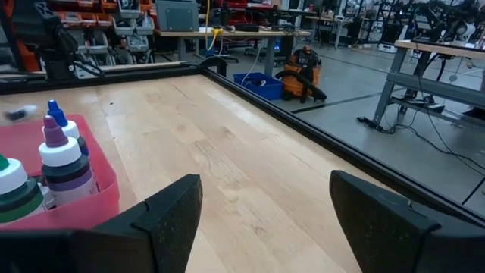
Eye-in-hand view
The sideways direction that takes the gripper away from the blue-topped bottle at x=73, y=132 is right.
Compared with the white cap at x=57, y=156, the jaws are further to the right in the image.
